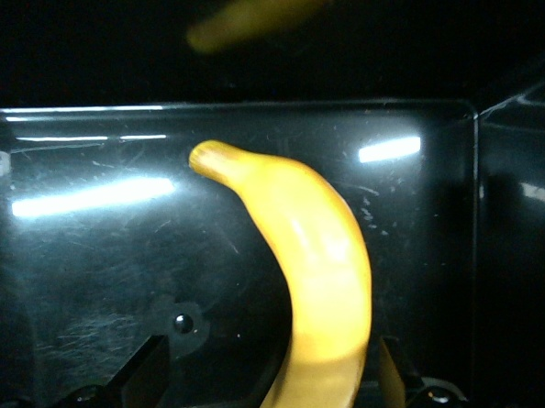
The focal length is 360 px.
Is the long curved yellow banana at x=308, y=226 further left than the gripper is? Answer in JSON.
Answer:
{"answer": false}
